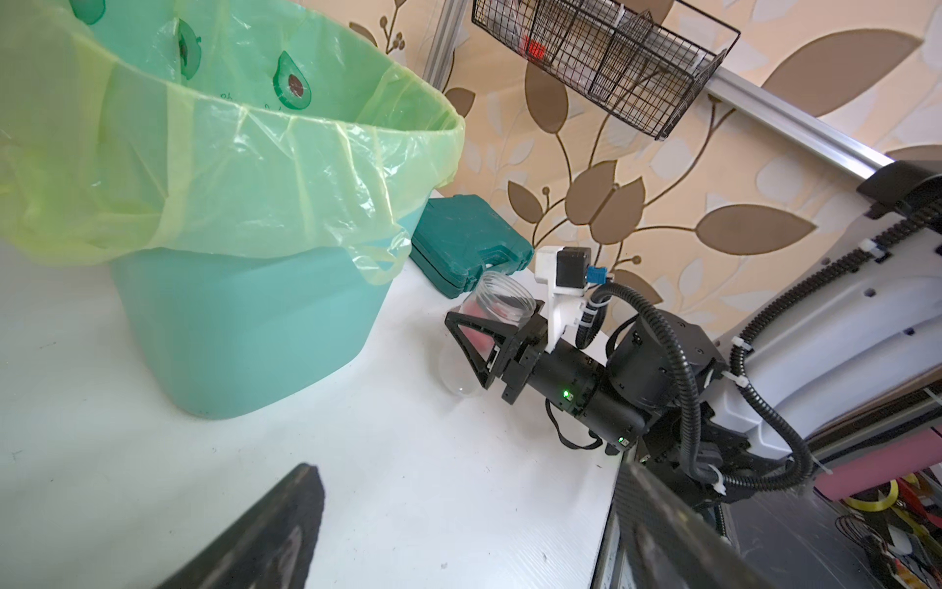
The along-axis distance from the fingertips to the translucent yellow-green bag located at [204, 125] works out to 7.4 centimeters.
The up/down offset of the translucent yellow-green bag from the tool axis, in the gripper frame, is 8.5 centimeters up.
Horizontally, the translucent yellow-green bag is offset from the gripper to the left.
